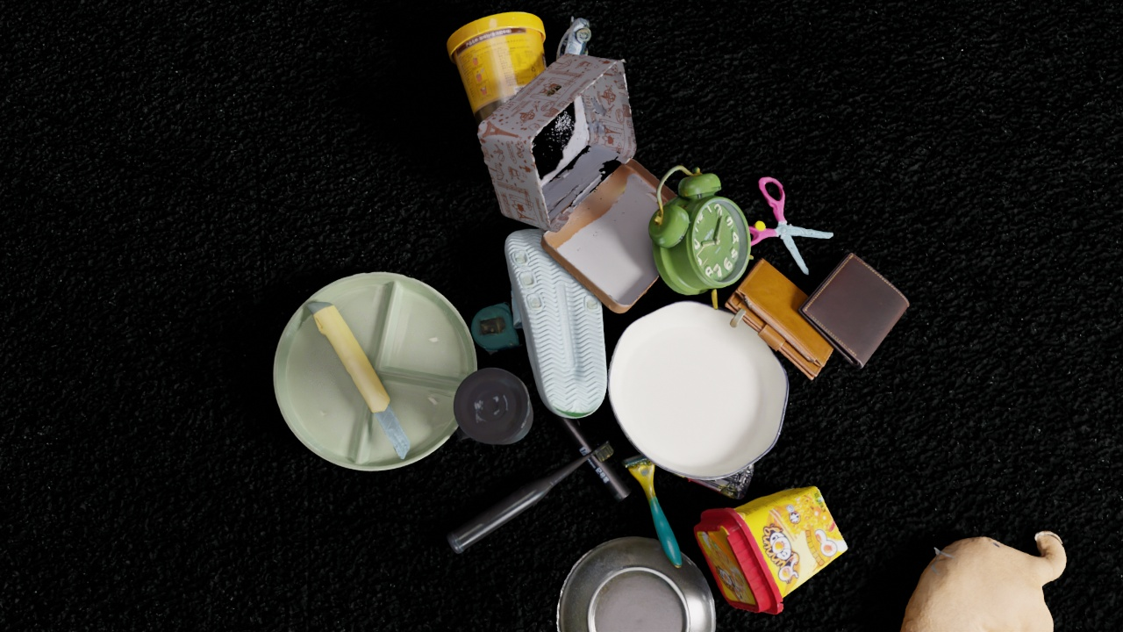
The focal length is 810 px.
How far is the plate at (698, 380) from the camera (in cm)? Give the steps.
Edges: (607, 390), (788, 390)
True span across the view ≈ 20.5 cm
Span in pixels = 788 − 607 = 181 px
Depth = focal length × true span ÷ span in pixels = 810 × 20.5 ÷ 181 = 91.7 cm
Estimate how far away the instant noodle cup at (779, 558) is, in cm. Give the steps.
Edges: (713, 576), (833, 519)
True span across the view ≈ 14.6 cm
Span in pixels = √((833 − 713)² + (576 − 519)²) = 133 px
Depth = focal length × true span ÷ span in pixels = 810 × 14.6 ÷ 133 = 88.9 cm
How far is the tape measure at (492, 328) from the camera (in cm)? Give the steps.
Edges: (486, 306), (499, 351)
True span across the view ≈ 5.4 cm
Span in pixels = √((499 − 486)² + (351 − 306)²) = 47 px
Depth = focal length × true span ÷ span in pixels = 810 × 5.4 ÷ 47 = 93.1 cm
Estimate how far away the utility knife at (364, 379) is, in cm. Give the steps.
Edges: (314, 300), (408, 452)
True span across the view ≈ 20.0 cm
Span in pixels = √((408 − 314)² + (452 − 300)²) = 179 px
Depth = focal length × true span ÷ span in pixels = 810 × 20.0 ÷ 179 = 90.5 cm
